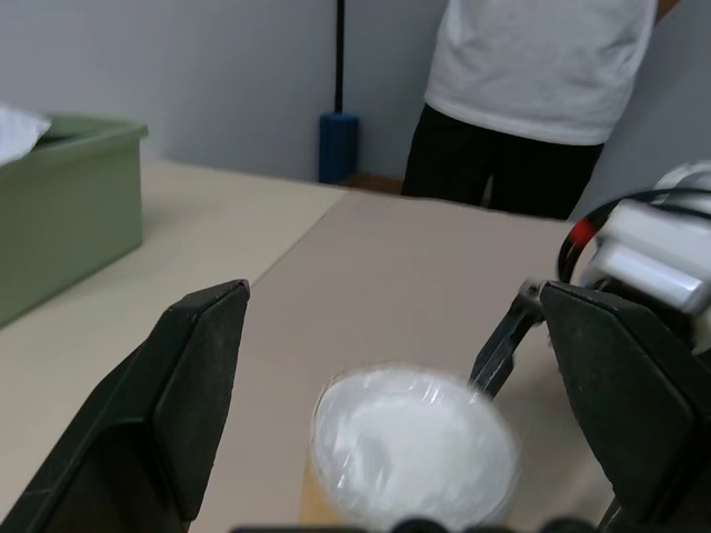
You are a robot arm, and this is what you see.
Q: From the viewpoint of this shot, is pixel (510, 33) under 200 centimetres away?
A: yes
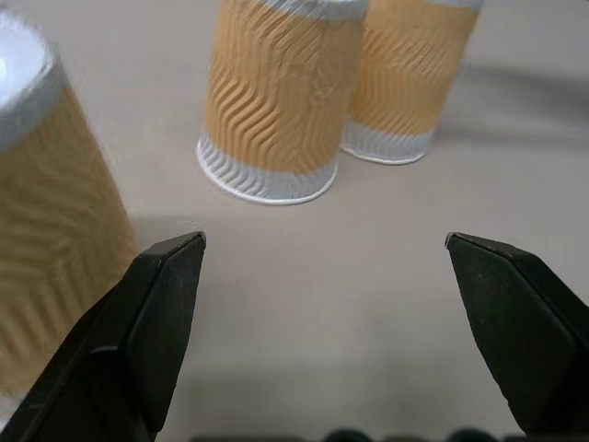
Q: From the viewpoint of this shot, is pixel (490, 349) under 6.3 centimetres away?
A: no
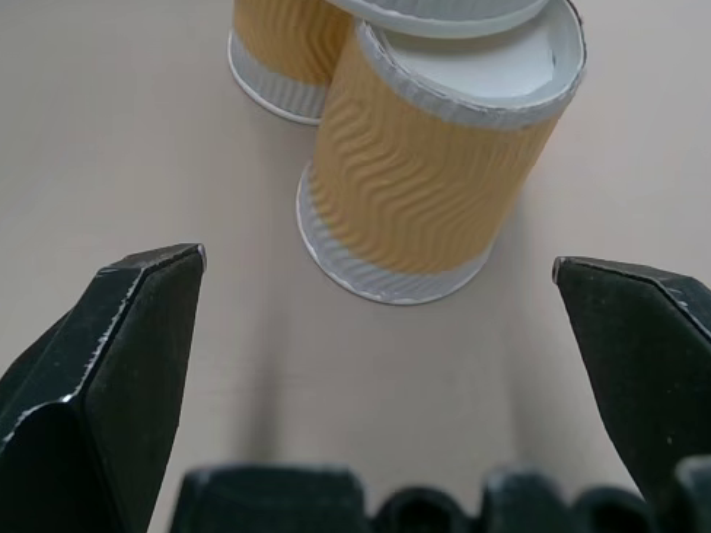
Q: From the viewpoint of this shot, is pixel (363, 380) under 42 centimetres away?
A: yes
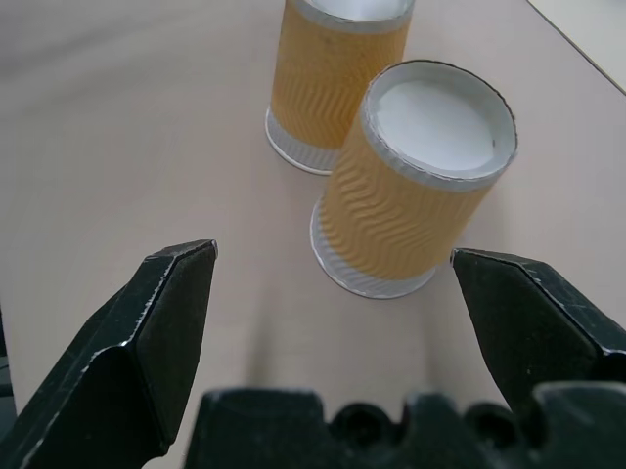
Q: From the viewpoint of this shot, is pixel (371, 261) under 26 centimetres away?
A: yes
